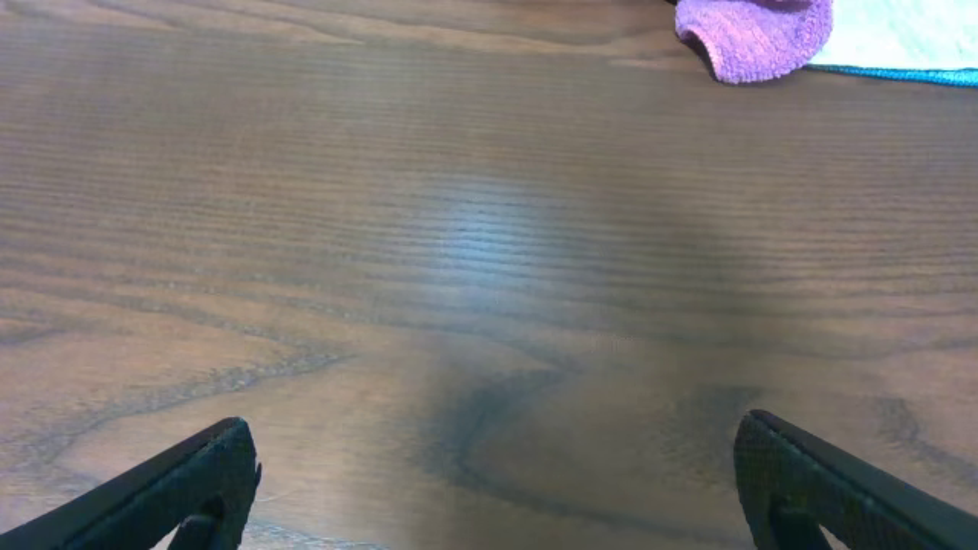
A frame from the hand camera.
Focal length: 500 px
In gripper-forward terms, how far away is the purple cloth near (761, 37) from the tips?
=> 21.7 centimetres in the pointing direction.
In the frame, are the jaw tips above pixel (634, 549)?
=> Yes.
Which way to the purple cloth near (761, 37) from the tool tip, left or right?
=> The purple cloth near (761, 37)? right.
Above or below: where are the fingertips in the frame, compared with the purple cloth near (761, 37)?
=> The fingertips appear below the purple cloth near (761, 37) in the frame.
